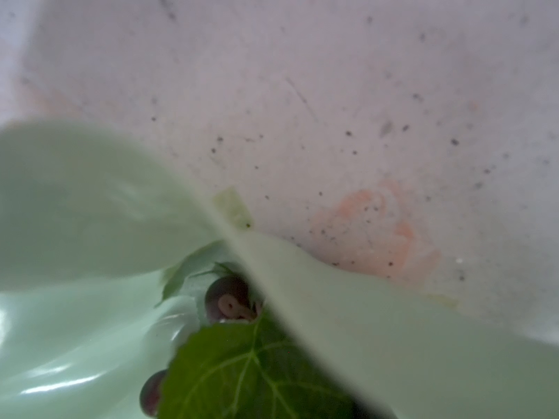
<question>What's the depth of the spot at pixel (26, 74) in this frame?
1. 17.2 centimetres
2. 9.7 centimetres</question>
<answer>2.</answer>
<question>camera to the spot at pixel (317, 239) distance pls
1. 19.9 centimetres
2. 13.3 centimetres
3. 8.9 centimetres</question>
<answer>3.</answer>
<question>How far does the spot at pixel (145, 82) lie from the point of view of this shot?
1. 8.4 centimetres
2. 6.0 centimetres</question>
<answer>1.</answer>
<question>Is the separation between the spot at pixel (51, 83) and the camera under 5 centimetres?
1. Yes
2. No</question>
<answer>2.</answer>
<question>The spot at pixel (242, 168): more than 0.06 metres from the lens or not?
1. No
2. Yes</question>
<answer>2.</answer>
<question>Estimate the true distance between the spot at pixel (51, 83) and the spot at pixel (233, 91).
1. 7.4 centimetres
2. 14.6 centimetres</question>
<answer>1.</answer>
